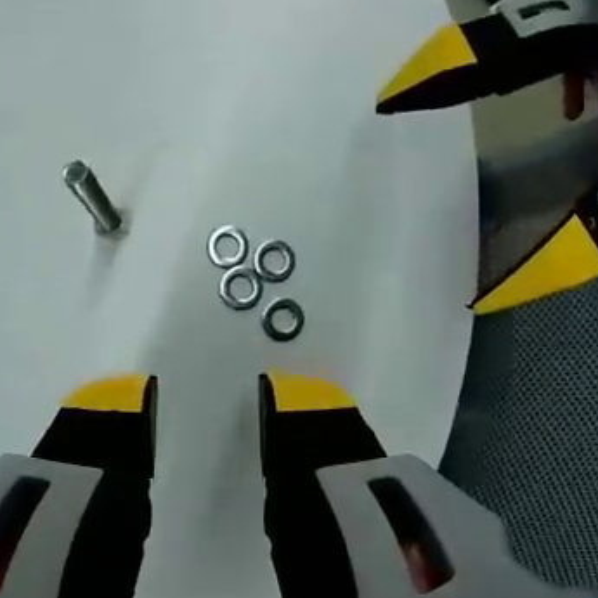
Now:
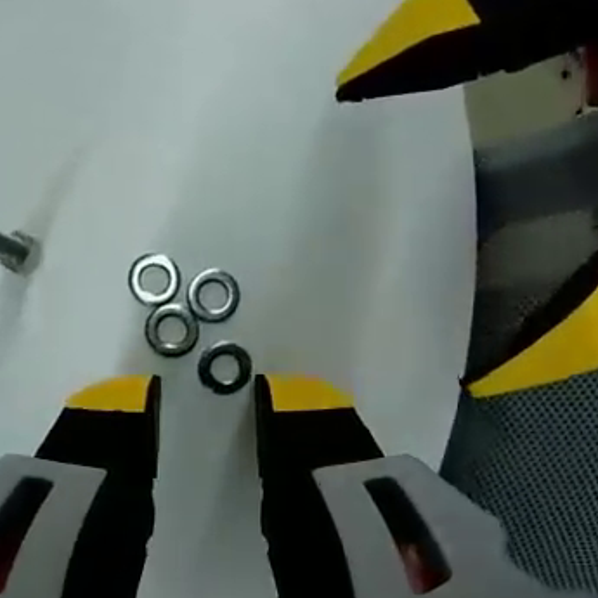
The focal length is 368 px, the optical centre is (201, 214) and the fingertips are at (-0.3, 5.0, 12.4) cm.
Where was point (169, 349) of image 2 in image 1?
[238, 303]
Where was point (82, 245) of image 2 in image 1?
[166, 218]
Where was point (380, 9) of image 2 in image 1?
[404, 37]
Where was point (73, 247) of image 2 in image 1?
[155, 222]
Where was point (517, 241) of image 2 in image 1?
[513, 234]
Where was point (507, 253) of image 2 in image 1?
[504, 244]
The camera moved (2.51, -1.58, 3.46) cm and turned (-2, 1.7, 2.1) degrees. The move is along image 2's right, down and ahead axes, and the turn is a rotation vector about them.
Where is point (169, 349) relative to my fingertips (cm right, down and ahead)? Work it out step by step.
Same point in image 1: (238, 303)
Lens distortion: small
With the camera's turn undone = (238, 303) rotated by (2, -1.7, -2.1) degrees = (230, 288)
Shift in x = 230 - 169 = 61 px
Pixels from centre = 230 - 201 = 29 px
Depth = (focal length · move right - pixels from centre · move ahead) / shift = (368 · 2.51 - 29 · 3.46) / 61 = (923.68 - 100.34) / 61 = 823.34 / 61 = 13.5 cm
Right of the camera ≈ -1.2 cm
Down from the camera ≈ 5.2 cm
Offset = (right, down, depth) - fingertips = (-1.2, 5.2, 13.5) - (-0.3, 5.0, 12.4) = (-0.9, 0.2, 1.1) cm
Between the fingers? maybe
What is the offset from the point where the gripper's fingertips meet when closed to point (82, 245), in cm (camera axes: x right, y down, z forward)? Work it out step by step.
Same point in image 1: (166, 218)
Lens distortion: small
With the camera's turn undone = (166, 218) rotated by (2, -1.7, -2.1) degrees = (155, 207)
Shift in x = 155 - 82 = 73 px
Pixels from centre = 155 - 201 = -46 px
Depth = (focal length · move right - pixels from centre · move ahead) / shift = (368 · 2.51 - (-46) · 3.46) / 73 = (923.68 - (-159.16)) / 73 = 1082.84 / 73 = 14.8 cm
Right of the camera ≈ -5.0 cm
Down from the camera ≈ 1.3 cm
Offset = (right, down, depth) - fingertips = (-5.0, 1.3, 14.8) - (-0.3, 5.0, 12.4) = (-4.7, -3.7, 2.4) cm
Between the fingers? no
